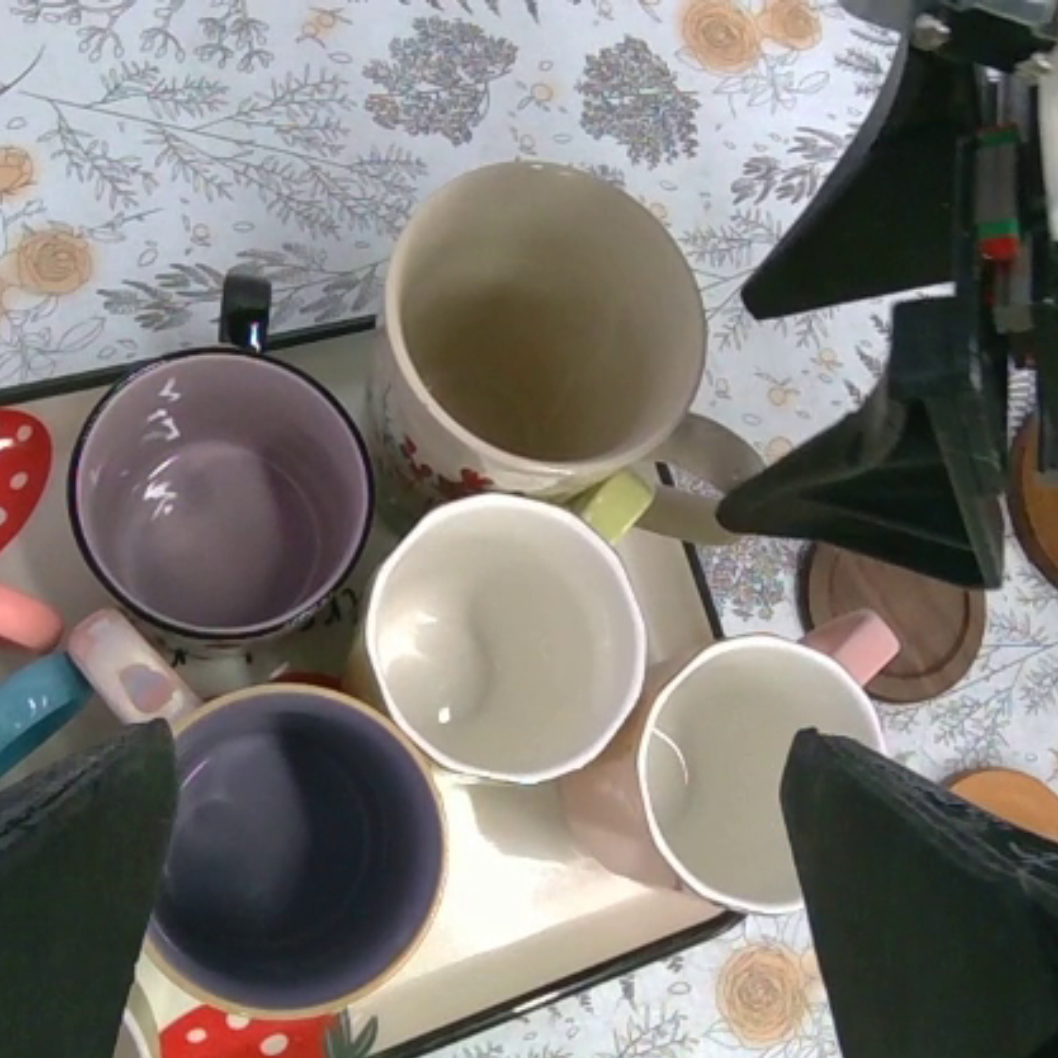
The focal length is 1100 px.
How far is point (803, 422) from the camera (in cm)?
48.3
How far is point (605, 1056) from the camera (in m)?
0.416
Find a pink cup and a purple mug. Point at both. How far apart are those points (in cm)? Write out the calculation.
Pink cup: at (673, 775), depth ≈ 36.8 cm
Purple mug: at (216, 455), depth ≈ 40.5 cm
Difference in the image plane ≈ 19.9 cm
Depth difference = 40.5 - 36.8 = 3.7 cm
Distance = √(difference in the image plane² + depth difference²) = √(19.9² + 3.7²) = 20.2 cm
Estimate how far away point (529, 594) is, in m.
0.362
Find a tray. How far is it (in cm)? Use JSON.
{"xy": [546, 924], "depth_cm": 41.4}
